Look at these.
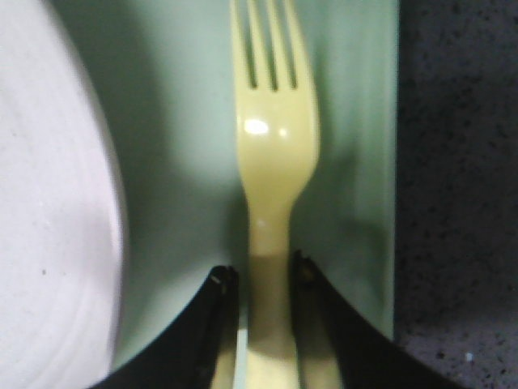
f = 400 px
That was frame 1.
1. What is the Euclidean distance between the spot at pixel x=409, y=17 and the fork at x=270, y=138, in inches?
2.0 inches
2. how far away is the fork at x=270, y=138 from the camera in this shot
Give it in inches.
4.4 inches
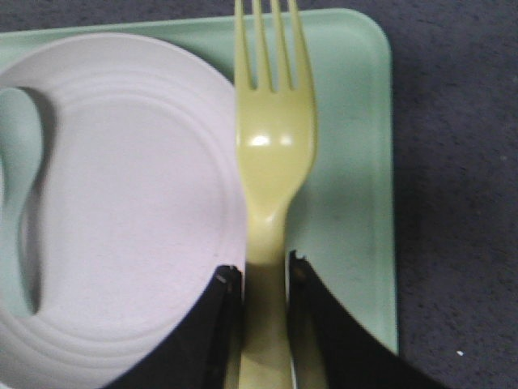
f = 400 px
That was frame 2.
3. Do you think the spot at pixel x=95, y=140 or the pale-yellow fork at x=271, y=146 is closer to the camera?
the pale-yellow fork at x=271, y=146
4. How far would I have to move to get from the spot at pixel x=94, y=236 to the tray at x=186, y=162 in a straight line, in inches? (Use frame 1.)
1.3 inches
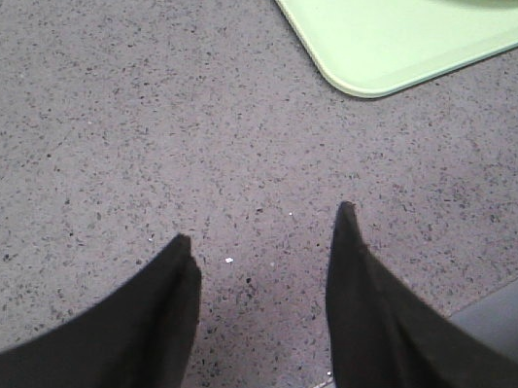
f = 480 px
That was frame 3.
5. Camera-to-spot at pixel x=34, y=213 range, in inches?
10.7 inches
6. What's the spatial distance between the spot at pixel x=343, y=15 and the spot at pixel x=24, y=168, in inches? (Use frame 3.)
9.5 inches
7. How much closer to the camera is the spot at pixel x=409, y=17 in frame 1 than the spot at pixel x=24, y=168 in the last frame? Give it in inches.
6.7 inches
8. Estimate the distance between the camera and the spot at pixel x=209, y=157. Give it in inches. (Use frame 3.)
11.6 inches
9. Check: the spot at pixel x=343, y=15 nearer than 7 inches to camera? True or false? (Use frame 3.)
false
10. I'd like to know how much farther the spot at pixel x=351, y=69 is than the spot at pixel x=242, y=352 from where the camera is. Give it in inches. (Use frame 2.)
6.0 inches
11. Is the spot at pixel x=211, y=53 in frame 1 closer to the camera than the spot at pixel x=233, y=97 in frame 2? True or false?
true
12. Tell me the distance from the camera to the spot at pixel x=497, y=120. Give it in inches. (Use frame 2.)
10.0 inches
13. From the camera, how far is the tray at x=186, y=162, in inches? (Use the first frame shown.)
4.9 inches
